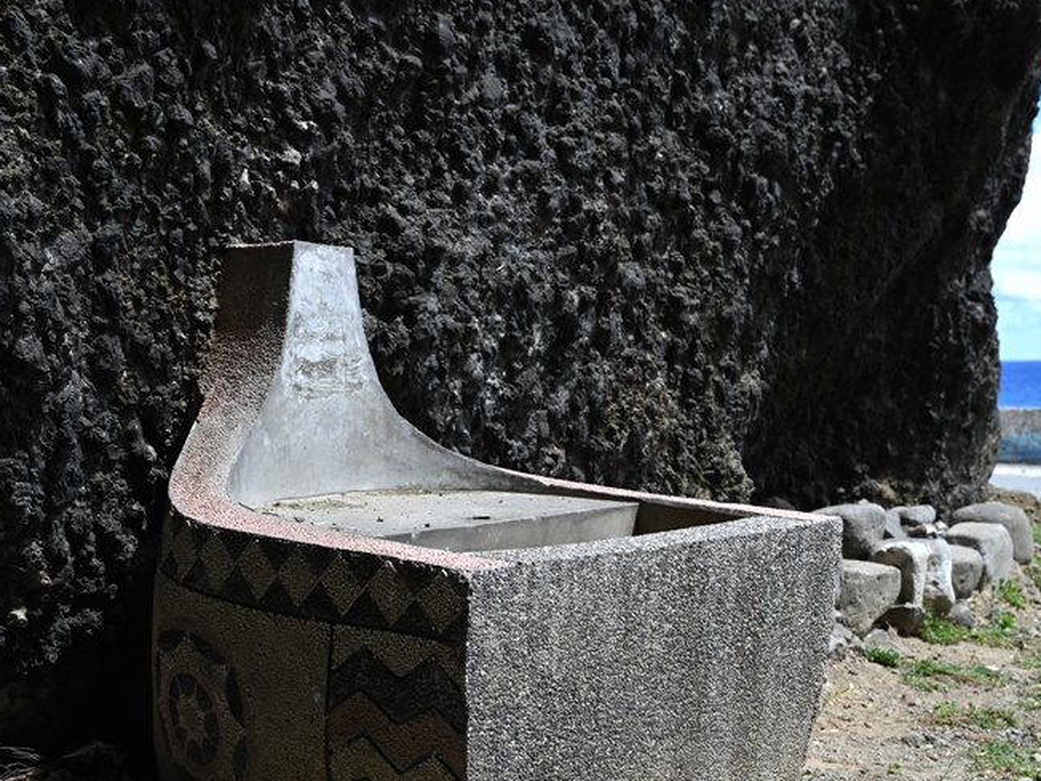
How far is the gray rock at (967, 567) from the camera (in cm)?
665.6
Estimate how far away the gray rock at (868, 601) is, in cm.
598.0
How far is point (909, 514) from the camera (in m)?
7.133
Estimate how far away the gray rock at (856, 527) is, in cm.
650.0
